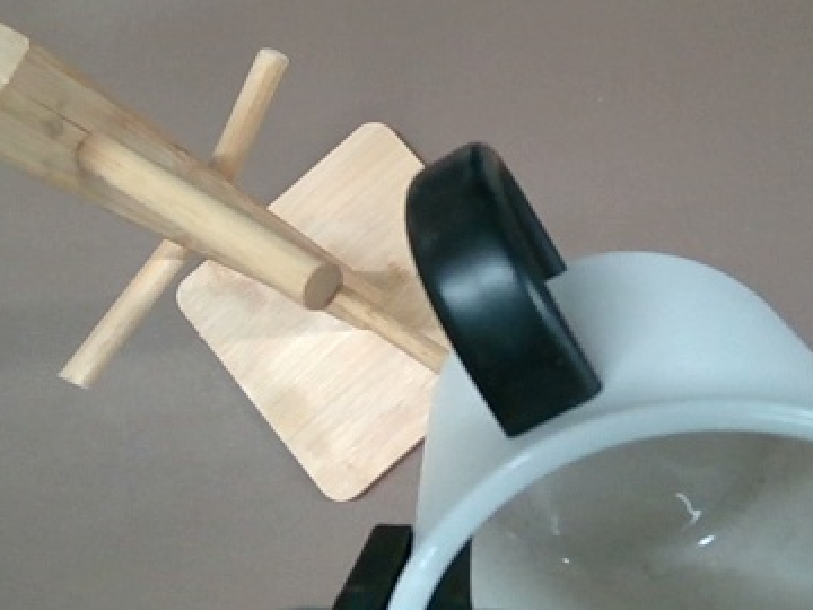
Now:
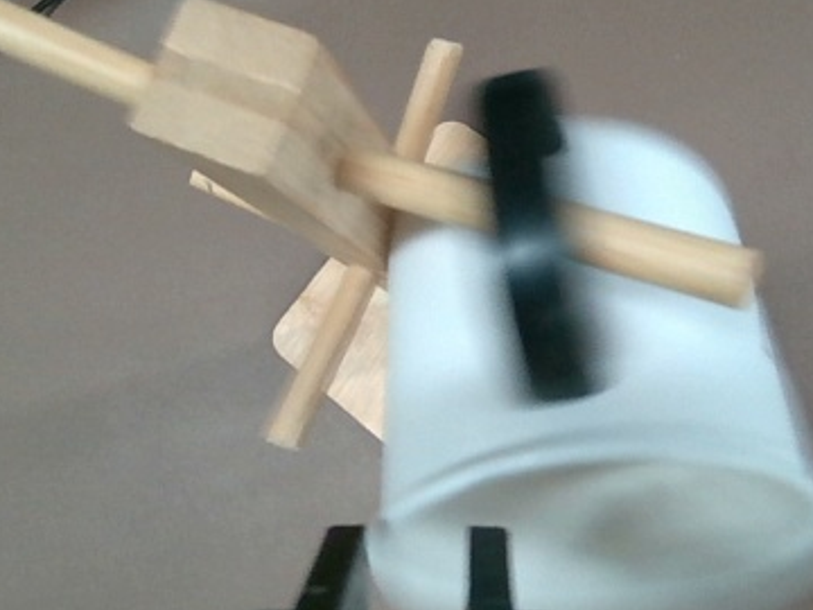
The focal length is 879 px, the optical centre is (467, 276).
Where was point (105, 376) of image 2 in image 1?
[21, 297]
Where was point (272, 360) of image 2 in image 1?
[173, 312]
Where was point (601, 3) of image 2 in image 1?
[541, 35]
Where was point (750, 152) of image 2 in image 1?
[648, 201]
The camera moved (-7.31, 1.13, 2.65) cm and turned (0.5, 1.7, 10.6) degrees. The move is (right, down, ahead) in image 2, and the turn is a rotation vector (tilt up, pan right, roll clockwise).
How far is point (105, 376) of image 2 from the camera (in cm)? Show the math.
In image 1: (21, 297)
Lens distortion: small
Without the rotation = (21, 297) rotated by (-0.5, -1.7, -10.6) degrees = (0, 390)
Disparity in x = 0 - 105 = -105 px
Pixels from centre = 0 - 467 = -467 px
Depth = (focal length * move right - pixels from centre * move ahead) / disparity = (879 * (-7.31) - (-467) * 2.65) / (-105) = (-6425.49 - (-1237.55)) / (-105) = -5187.94 / (-105) = 49.4 cm
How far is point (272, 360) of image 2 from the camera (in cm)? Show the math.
In image 1: (173, 312)
Lens distortion: small
Without the rotation = (173, 312) rotated by (-0.5, -1.7, -10.6) degrees = (156, 377)
Disparity in x = 156 - 272 = -116 px
Pixels from centre = 156 - 467 = -311 px
Depth = (focal length * move right - pixels from centre * move ahead) / disparity = (879 * (-7.31) - (-311) * 2.65) / (-116) = (-6425.49 - (-824.15)) / (-116) = -5601.34 / (-116) = 48.3 cm
